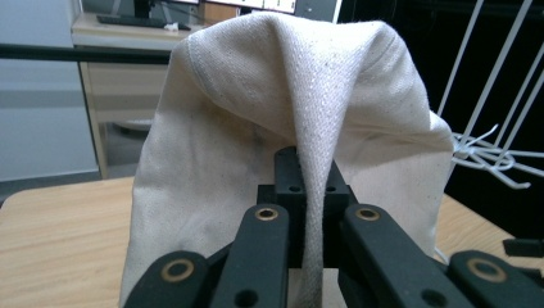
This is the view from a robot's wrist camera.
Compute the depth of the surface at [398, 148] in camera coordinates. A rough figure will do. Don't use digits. Seventeen centimetres
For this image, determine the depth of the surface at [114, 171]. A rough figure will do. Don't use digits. One hundred fifty-one centimetres
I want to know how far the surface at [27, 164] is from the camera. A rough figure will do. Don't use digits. One hundred twenty-three centimetres
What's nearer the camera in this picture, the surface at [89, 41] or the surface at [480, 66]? The surface at [480, 66]
